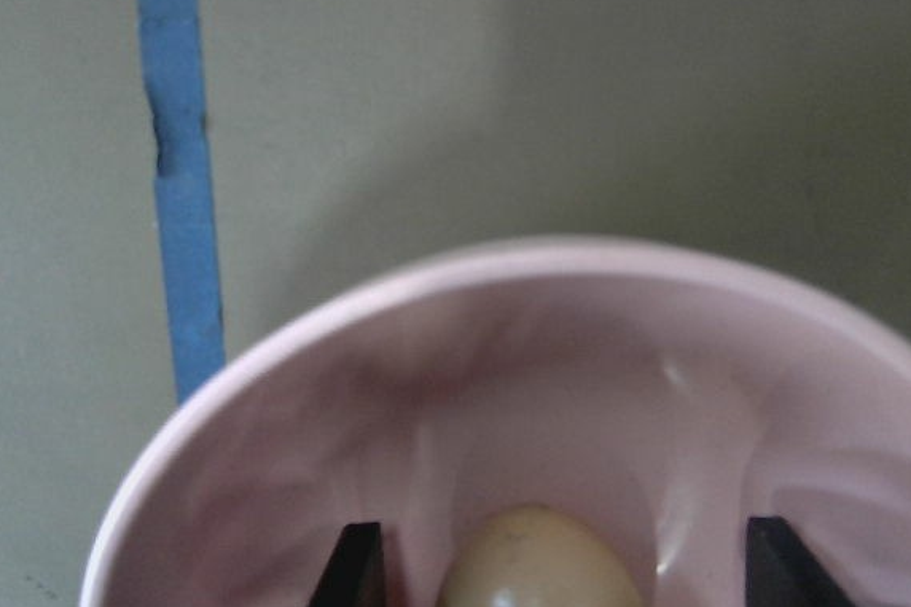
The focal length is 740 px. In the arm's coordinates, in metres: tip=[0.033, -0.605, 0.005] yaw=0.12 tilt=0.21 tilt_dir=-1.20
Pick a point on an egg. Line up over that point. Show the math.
Egg: pixel (535, 591)
Going straight down, the gripper lands at: (559, 549)
Error right in the image ≈ -0.007 m
Error up in the image ≈ 0.002 m
Image right, in the arm's axes = (cos(yaw), sin(yaw)) = (cos(0.12), sin(0.12)) = (0.993, 0.120)
Image up, in the arm's axes = (-sin(yaw), cos(yaw)) = (-0.120, 0.993)
Move = error right × image right + error up × image up = -0.007 × (0.993, 0.120) + 0.002 × (-0.120, 0.993) = (-0.007, 0.001) m
Goal = tip + move = (0.033, -0.605) + (-0.007, 0.001) = (0.026, -0.604) m
Length of the move = √((-0.007)² + 0.001²) = 0.007 m
Lined up before moving (within 0.02 m)? 0.007 < 0.02, so yes
